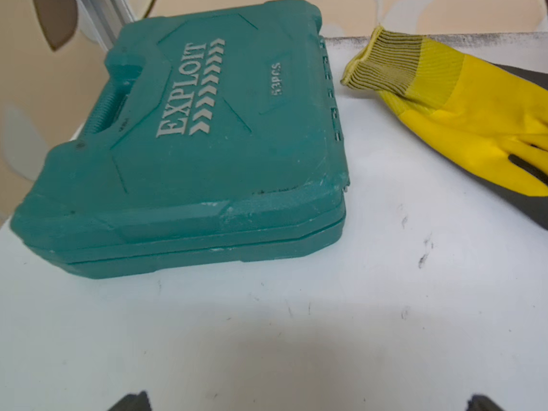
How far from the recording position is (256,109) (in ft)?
0.71

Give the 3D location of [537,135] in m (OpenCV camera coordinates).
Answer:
(0.181, -0.045, 0.206)

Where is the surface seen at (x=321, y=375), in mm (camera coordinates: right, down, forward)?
(25, 83, 161)

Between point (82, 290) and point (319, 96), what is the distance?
0.641 feet

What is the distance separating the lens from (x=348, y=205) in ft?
0.74

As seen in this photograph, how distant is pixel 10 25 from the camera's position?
336mm

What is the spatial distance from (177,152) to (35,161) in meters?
0.23

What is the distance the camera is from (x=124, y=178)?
198 mm

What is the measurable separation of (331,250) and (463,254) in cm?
8.1

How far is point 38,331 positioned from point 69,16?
334 mm

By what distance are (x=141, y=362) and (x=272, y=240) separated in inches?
3.81

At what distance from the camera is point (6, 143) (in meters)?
0.33

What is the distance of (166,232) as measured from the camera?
0.18 meters

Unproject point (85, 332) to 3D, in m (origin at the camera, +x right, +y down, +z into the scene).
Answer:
(-0.112, 0.072, 0.202)

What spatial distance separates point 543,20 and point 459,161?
0.837 ft

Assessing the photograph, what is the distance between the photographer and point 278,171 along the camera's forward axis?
178 mm

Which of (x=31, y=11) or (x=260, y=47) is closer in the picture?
(x=260, y=47)

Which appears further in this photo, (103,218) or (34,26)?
(34,26)

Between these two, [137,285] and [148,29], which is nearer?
[137,285]

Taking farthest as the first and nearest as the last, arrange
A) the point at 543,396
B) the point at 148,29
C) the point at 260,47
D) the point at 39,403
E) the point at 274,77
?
the point at 148,29 → the point at 260,47 → the point at 274,77 → the point at 39,403 → the point at 543,396

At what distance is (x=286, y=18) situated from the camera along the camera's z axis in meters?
0.29

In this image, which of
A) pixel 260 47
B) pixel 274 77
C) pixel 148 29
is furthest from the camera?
pixel 148 29

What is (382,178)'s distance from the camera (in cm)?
23.5
